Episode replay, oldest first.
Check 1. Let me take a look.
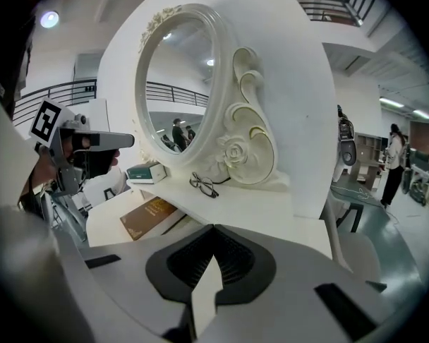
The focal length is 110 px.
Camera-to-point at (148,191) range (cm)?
36.2 centimeters
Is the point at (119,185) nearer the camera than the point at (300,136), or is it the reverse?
the point at (300,136)
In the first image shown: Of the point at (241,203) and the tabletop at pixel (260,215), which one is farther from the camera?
the point at (241,203)
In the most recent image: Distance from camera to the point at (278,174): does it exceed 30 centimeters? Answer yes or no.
no
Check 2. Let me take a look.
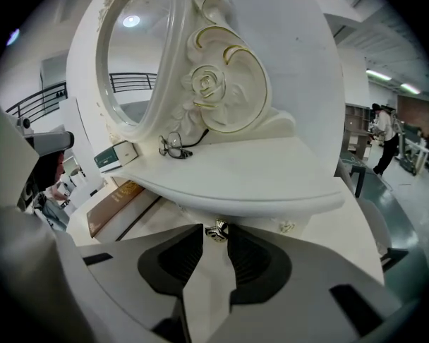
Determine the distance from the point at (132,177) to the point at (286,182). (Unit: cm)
22.2 centimeters
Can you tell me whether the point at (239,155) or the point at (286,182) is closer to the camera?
the point at (286,182)
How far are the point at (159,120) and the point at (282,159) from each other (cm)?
24.6 centimeters
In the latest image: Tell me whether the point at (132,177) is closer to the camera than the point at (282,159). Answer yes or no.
no
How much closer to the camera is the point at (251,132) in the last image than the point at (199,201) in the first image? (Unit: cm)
9.0 centimeters
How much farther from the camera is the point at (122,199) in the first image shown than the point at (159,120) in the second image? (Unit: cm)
28.6 centimeters
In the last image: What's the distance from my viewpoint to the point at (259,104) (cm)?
12.8 centimeters
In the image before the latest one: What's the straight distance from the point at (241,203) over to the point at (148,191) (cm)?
33.7 centimeters
